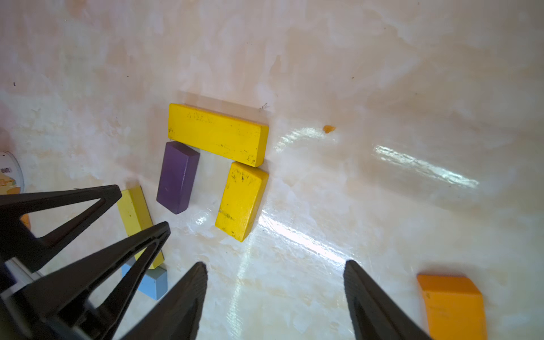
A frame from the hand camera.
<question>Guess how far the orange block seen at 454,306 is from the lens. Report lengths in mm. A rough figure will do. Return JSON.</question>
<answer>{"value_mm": 116}</answer>
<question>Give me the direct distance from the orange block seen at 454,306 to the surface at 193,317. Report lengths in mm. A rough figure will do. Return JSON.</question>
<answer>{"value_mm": 150}</answer>
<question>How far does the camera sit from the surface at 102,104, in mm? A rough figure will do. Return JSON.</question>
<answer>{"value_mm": 223}</answer>
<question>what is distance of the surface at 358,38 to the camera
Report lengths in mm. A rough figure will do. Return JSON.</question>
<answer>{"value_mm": 125}</answer>
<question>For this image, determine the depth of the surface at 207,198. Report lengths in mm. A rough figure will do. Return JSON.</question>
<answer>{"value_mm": 191}</answer>
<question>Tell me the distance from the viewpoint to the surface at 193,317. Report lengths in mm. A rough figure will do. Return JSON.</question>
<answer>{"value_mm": 85}</answer>
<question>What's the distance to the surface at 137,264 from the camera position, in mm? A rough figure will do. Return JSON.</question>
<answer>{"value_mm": 142}</answer>
